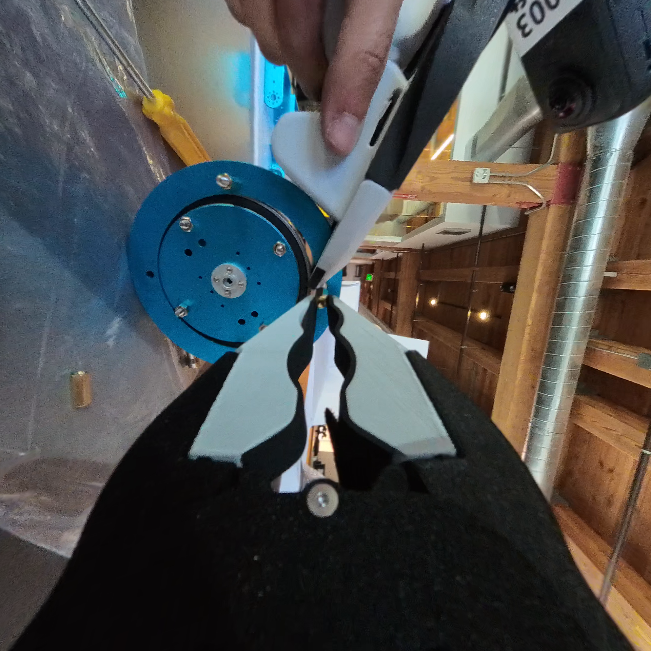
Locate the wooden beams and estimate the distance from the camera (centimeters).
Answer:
(491,187), 245.8 centimeters

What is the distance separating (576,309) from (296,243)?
2922 millimetres

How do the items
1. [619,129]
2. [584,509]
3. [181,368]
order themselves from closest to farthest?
[181,368]
[619,129]
[584,509]

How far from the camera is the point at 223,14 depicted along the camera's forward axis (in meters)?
0.25

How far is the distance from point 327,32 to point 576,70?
0.374ft

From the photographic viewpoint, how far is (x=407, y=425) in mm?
70

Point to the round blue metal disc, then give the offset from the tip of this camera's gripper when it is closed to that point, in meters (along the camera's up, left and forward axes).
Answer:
(225, 260), offset (0.020, 0.053, -0.004)

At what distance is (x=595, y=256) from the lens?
7.004 ft

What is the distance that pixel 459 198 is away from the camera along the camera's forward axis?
8.434 feet

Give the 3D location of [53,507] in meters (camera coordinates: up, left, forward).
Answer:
(-0.079, 0.118, 0.119)

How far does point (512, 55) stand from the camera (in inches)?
131.05

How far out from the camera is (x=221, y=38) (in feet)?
0.81

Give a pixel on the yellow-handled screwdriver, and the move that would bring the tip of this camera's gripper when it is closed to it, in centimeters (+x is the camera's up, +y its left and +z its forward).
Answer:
[172, 126], offset (10.5, 9.2, 1.3)

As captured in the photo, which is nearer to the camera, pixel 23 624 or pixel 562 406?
pixel 23 624

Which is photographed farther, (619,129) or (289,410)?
(619,129)

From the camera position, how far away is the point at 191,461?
0.203ft

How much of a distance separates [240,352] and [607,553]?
3.83m

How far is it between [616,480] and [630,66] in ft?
11.85

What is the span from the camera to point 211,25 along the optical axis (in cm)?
22.5

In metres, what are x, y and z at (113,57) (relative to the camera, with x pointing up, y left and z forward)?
(0.131, 0.104, 0.134)
